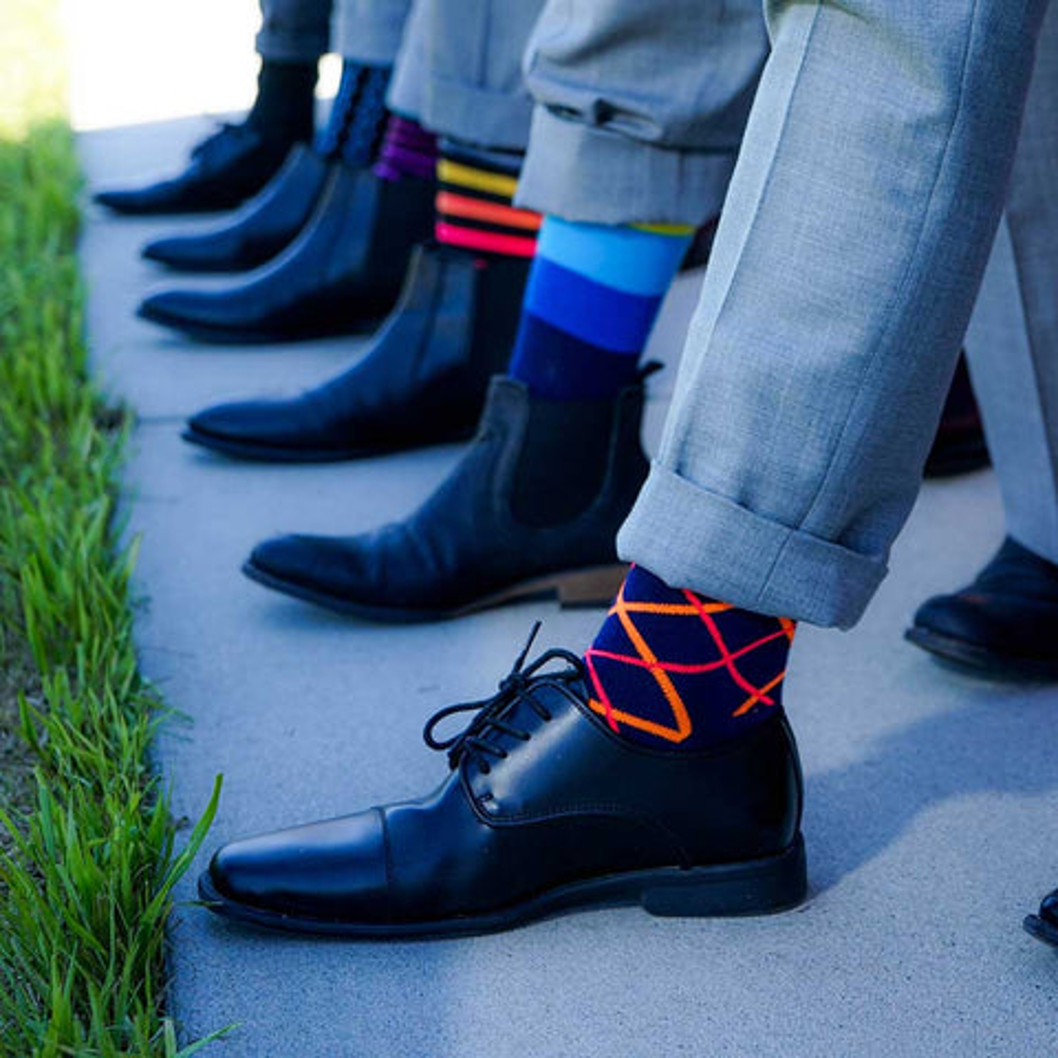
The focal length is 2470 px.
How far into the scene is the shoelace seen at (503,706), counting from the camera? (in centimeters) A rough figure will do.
About 128 centimeters.
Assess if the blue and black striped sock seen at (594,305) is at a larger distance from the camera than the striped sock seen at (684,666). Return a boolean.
True
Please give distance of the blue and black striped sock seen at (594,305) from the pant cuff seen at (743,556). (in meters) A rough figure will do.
About 0.43 meters.
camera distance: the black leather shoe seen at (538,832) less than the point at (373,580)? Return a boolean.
True
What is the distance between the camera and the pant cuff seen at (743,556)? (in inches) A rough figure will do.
About 46 inches.
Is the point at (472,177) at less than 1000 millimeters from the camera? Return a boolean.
False
